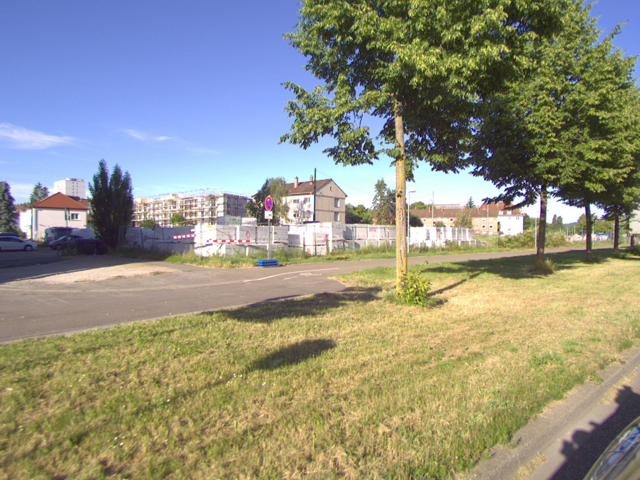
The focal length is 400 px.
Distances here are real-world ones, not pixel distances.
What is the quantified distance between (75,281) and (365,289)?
9.39 metres

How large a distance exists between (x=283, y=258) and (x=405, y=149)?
11822 millimetres

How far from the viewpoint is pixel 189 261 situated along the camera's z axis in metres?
18.1

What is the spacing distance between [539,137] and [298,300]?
1155cm

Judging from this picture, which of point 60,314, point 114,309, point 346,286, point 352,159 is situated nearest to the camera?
point 60,314

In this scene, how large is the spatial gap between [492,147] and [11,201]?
7965 centimetres

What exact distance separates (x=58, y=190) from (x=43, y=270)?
6917 centimetres

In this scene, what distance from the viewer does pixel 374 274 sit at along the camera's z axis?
565 inches

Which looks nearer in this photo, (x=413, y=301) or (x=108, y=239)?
(x=413, y=301)

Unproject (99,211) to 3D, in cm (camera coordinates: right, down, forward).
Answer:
(-1532, -188, 2751)

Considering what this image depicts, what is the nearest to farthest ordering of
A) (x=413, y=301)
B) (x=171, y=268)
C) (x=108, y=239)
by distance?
(x=413, y=301), (x=171, y=268), (x=108, y=239)

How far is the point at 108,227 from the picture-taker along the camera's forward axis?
90.8ft

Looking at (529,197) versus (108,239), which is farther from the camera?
(108,239)

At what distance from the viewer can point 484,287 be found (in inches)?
466

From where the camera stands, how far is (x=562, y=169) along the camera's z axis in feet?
51.6

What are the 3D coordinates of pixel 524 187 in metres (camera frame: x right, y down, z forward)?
(8.59, -2.14, 17.29)

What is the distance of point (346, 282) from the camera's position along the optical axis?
1236 cm

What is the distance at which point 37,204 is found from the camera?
70.3 m

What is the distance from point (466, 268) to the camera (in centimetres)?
1724

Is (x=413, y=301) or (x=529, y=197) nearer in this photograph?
(x=413, y=301)

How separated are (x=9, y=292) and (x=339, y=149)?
9693 mm

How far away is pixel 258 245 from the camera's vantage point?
66.1 feet

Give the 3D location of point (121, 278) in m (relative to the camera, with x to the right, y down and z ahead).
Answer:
(-6.63, 1.22, 13.29)
